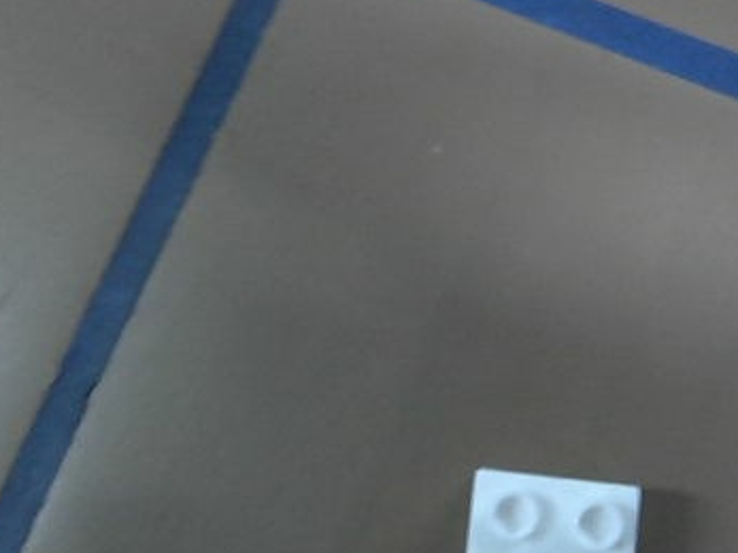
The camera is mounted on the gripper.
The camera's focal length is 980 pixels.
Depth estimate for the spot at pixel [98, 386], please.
0.216 metres or so.
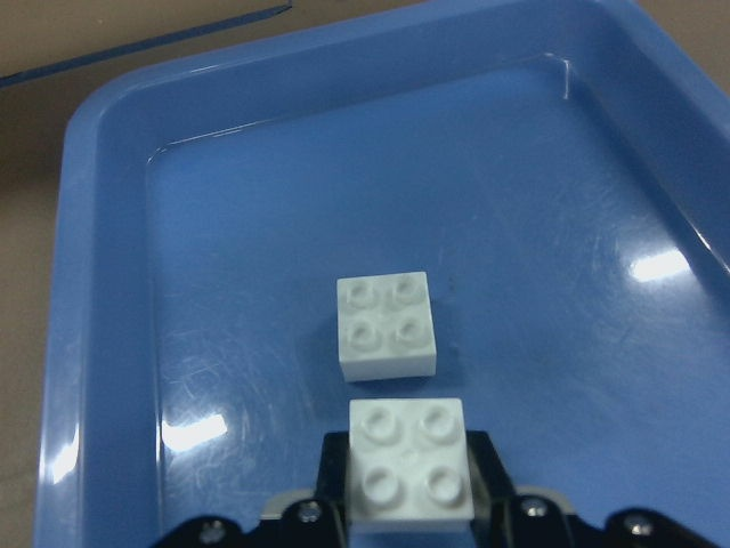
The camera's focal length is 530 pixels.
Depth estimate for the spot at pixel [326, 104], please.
0.266 metres or so.
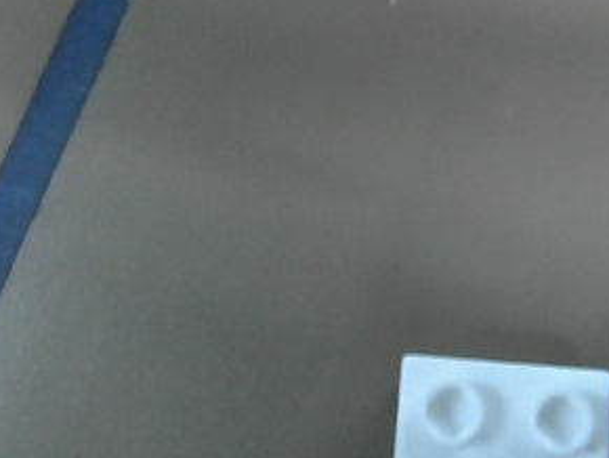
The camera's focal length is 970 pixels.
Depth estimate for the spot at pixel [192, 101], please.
0.192 metres or so.
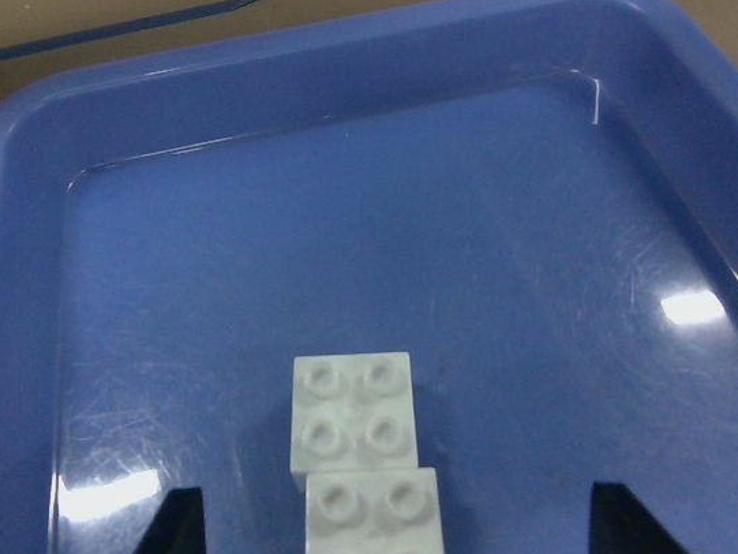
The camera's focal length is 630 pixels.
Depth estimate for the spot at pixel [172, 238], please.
0.226 metres or so.
